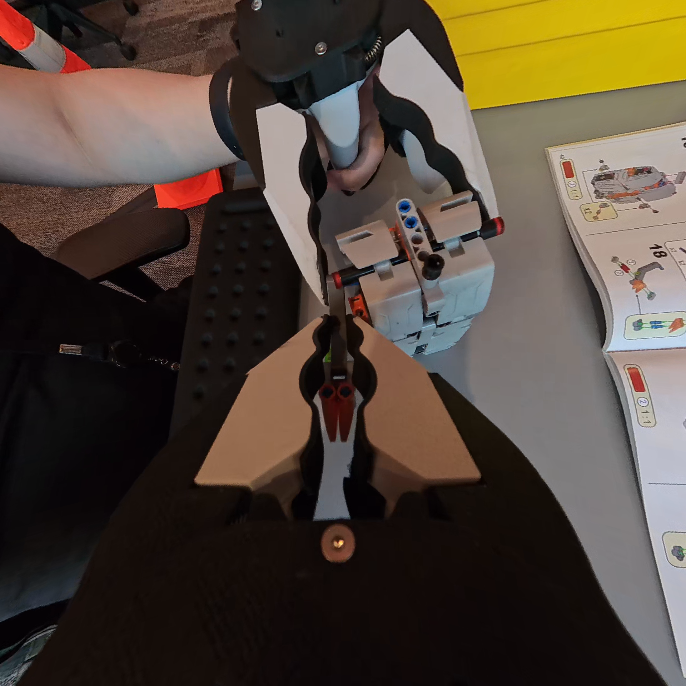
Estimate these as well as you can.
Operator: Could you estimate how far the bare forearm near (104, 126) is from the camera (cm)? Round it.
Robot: 26
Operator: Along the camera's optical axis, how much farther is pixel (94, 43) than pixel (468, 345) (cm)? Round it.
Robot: 144
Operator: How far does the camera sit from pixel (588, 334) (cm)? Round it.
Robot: 21
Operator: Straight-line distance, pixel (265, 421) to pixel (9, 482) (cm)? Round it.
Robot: 27
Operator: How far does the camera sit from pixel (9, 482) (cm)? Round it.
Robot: 21
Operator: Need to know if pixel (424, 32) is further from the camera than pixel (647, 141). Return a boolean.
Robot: false
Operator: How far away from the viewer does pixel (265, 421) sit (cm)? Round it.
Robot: 8
